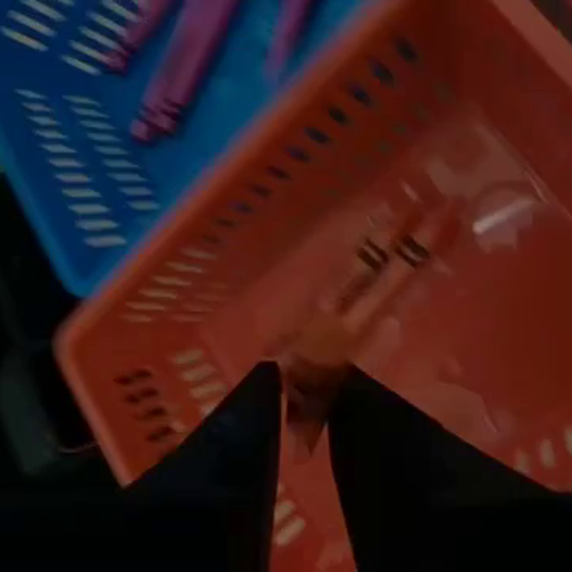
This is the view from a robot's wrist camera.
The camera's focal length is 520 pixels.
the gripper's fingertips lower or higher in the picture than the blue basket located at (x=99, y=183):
Lower.
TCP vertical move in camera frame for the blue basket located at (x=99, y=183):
Up.
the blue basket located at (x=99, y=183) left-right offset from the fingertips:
Left by 6.9 cm.
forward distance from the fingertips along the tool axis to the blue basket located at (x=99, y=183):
9.3 cm.
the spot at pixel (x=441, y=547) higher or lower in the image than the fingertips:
Lower.
